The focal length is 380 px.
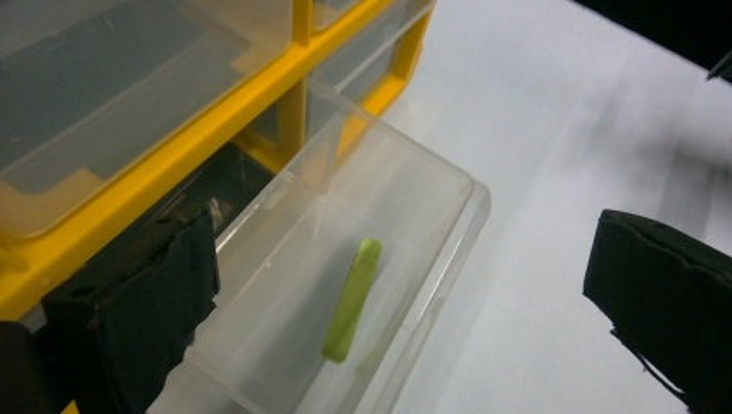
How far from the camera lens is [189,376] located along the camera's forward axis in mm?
192

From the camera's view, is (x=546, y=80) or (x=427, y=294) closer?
(x=427, y=294)

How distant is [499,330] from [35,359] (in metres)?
0.234

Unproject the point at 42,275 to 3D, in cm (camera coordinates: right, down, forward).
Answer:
(-8.5, 1.8, 9.8)

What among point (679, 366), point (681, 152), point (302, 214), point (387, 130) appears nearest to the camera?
point (679, 366)

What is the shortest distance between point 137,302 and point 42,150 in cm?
5.2

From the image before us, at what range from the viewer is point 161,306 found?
69 mm

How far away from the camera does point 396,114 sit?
30.5 centimetres

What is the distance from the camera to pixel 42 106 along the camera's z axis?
80 mm

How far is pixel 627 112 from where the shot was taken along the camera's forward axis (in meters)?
0.365

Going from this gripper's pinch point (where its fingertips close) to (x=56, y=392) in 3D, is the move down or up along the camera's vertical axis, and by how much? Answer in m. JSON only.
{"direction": "down", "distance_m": 0.021}

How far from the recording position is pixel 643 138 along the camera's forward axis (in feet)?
1.148

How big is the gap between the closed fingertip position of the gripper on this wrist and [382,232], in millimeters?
140

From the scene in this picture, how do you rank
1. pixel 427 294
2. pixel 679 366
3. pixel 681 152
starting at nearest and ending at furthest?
pixel 679 366 < pixel 427 294 < pixel 681 152

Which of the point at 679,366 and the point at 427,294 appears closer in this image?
the point at 679,366

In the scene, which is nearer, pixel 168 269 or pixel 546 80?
pixel 168 269

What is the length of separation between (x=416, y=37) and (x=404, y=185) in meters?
0.133

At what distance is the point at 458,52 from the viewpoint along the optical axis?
1.184 ft

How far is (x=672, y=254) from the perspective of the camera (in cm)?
6.8

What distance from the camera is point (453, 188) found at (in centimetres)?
16.5

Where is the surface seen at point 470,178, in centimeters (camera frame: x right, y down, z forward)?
(4.5, -1.2, 15.7)

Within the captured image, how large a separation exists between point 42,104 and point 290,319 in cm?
16.3

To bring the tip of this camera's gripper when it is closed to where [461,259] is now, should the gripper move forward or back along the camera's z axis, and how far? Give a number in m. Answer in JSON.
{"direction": "forward", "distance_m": 0.031}

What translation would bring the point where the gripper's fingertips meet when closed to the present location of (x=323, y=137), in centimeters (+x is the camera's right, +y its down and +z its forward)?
(-2.8, -3.7, 5.2)

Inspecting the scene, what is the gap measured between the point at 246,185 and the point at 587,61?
14.93 inches

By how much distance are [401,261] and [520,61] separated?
25.9 cm

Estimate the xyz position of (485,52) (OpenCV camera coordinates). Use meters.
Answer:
(0.121, -0.153, 0.369)
